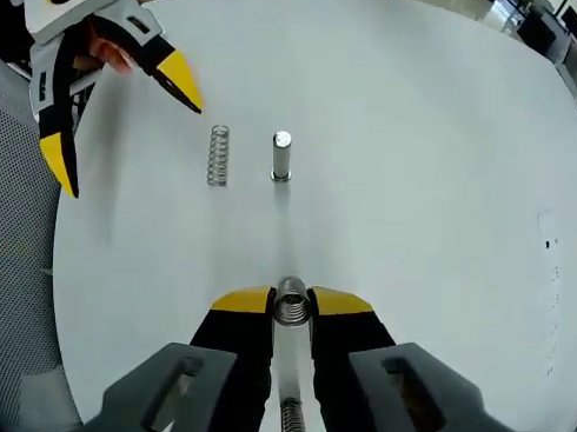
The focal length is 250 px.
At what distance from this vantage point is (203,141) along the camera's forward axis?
0.706ft

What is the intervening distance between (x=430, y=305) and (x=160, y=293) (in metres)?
0.224

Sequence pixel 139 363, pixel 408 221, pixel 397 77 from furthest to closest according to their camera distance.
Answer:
pixel 397 77 > pixel 408 221 > pixel 139 363

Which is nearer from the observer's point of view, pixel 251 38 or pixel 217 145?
pixel 217 145

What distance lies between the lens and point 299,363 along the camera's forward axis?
0.166 metres

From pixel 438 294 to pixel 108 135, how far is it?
36.5cm

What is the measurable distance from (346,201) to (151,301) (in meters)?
0.182

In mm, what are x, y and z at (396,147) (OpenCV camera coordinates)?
(110, -67, 230)

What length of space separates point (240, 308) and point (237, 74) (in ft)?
0.806

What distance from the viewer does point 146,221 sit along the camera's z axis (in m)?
0.189

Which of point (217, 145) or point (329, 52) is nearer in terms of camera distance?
point (217, 145)

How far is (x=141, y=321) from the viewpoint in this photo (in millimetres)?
163

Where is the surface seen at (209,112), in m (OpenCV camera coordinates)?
(-0.079, -0.102, 0.225)

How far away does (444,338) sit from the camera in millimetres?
175

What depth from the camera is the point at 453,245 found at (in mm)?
203

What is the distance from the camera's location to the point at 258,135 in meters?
0.220

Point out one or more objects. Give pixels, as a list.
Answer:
- spring (292, 307)

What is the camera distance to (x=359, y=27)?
0.281 meters
